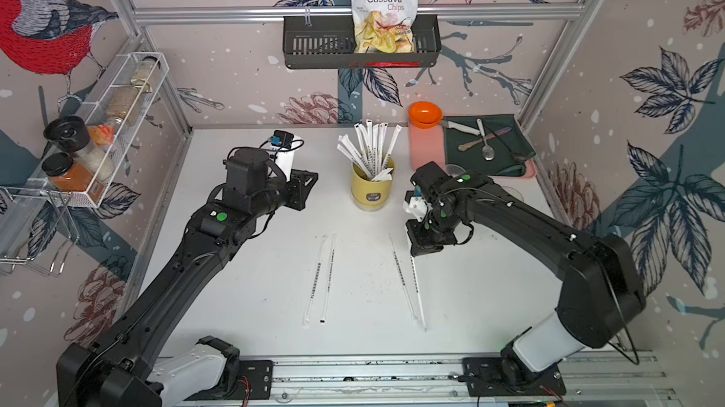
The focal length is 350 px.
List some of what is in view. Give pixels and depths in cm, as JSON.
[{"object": "metal spoon", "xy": [488, 153], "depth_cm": 114.6}, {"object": "white handle knife", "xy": [451, 124], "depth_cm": 121.8}, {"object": "yellow straw cup", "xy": [369, 195], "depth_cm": 94.0}, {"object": "orange bowl", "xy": [422, 114], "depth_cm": 120.4}, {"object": "green mat", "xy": [502, 147], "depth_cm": 115.4}, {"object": "wooden spoon", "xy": [462, 148], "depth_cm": 115.9}]
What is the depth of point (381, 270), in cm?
90.6
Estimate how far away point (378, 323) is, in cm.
83.0
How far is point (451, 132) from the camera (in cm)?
120.9
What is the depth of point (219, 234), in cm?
51.8
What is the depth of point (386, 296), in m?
0.863
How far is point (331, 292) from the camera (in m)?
0.869
